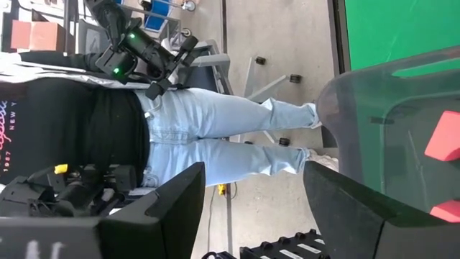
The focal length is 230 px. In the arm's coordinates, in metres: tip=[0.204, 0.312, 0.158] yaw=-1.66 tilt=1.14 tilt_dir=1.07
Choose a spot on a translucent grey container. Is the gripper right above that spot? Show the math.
Translucent grey container: pixel (402, 123)
Where the gripper would land: (419, 156)
Error right in the image ≈ -0.011 m
Error up in the image ≈ 0.026 m
Image right, in the arm's axes = (cos(yaw), sin(yaw)) = (cos(-1.66), sin(-1.66)) = (-0.089, -0.996)
Image up, in the arm's axes = (-sin(yaw), cos(yaw)) = (0.996, -0.089)
Move = error right × image right + error up × image up = -0.011 × (-0.089, -0.996) + 0.026 × (0.996, -0.089) = (0.027, 0.009) m
New position = tip + move = (0.204, 0.312) + (0.027, 0.009) = (0.231, 0.321) m
Length of the move = √(0.027² + 0.009²) = 0.028 m
Lined up (within 0.02 m)? 0.028 ≥ 0.02, so no
